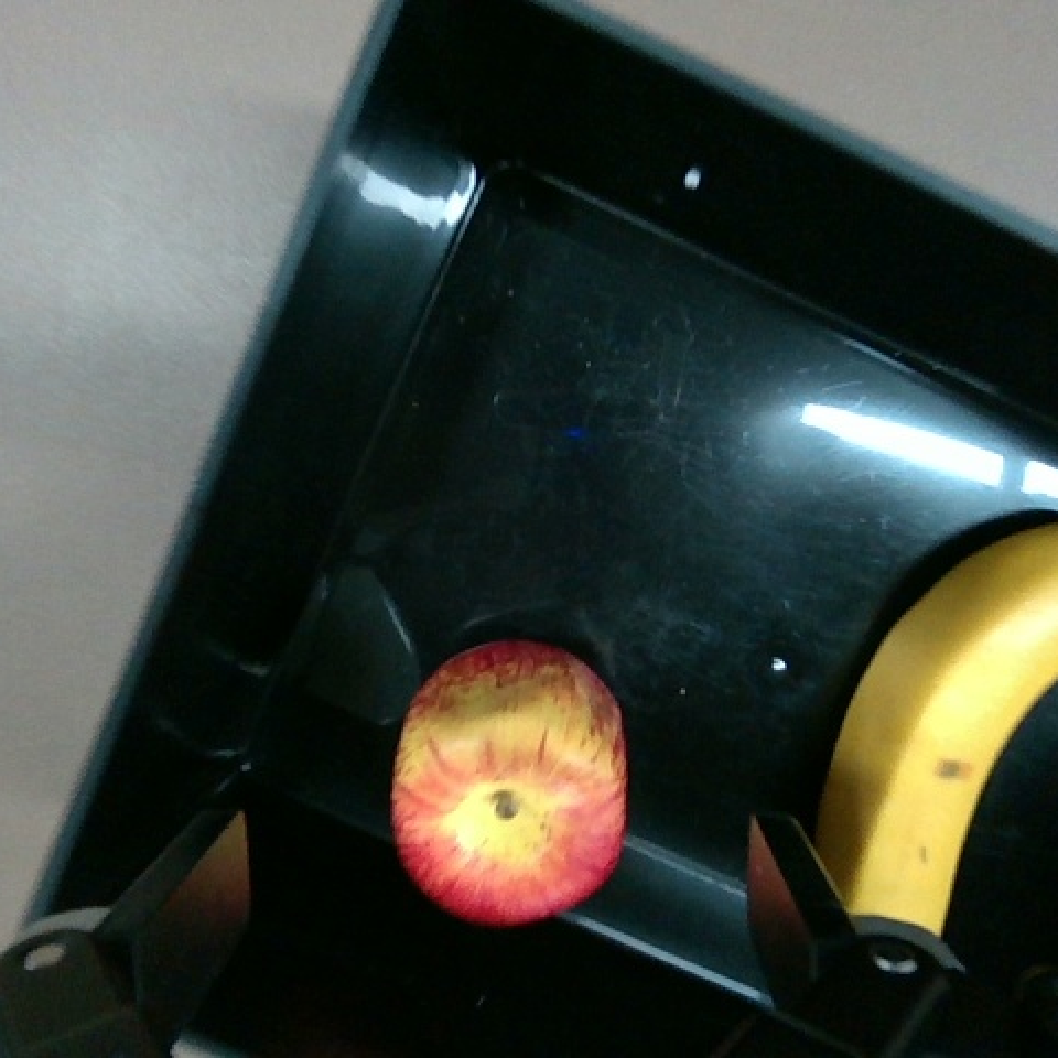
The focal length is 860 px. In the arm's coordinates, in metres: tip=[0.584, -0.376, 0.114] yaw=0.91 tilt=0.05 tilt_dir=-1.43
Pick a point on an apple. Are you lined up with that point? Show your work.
Apple: pixel (510, 781)
Where the gripper would land: (519, 752)
Error right in the picture ≈ -0.002 m
Error up in the picture ≈ -0.007 m
Picture right, in the arm's axes = (cos(yaw), sin(yaw)) = (cos(0.91), sin(0.91)) = (0.614, 0.790)
Picture up, in the arm's axes = (-sin(yaw), cos(yaw)) = (-0.790, 0.614)
Move = error right × picture right + error up × picture up = -0.002 × (0.614, 0.790) + (-0.007) × (-0.790, 0.614) = (0.004, -0.006) m
Goal = tip + move = (0.584, -0.376) + (0.004, -0.006) = (0.588, -0.382) m
Distance to move = √(0.004² + (-0.006)²) = 0.007 m
Lined up (within 0.02 m)? 0.007 < 0.02, so yes
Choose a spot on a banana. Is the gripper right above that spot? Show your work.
Banana: pixel (940, 730)
Where the gripper would land: (519, 752)
Error right in the picture ≈ 0.116 m
Error up in the picture ≈ -0.003 m
Picture right, in the arm's axes = (cos(yaw), sin(yaw)) = (cos(0.91), sin(0.91)) = (0.614, 0.790)
Picture up, in the arm's axes = (-sin(yaw), cos(yaw)) = (-0.790, 0.614)
Move = error right × picture right + error up × picture up = 0.116 × (0.614, 0.790) + (-0.003) × (-0.790, 0.614) = (0.074, 0.090) m
Goal = tip + move = (0.584, -0.376) + (0.074, 0.090) = (0.658, -0.286) m
Distance to move = √(0.074² + 0.090²) = 0.117 m
Lined up (within 0.02 m)? 0.117 ≥ 0.02, so no
